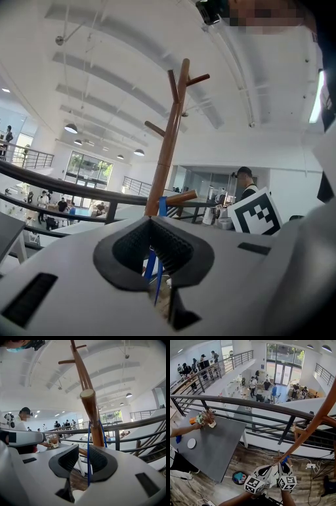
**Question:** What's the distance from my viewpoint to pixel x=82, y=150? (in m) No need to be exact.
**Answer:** 4.8

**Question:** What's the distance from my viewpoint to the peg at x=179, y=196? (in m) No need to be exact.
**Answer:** 0.2

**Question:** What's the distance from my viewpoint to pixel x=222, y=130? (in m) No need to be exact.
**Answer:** 3.6

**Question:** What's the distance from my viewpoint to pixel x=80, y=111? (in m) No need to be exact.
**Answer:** 3.2

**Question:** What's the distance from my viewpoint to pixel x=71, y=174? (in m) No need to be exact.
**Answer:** 4.5

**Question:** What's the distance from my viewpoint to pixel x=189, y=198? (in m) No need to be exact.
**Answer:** 0.2

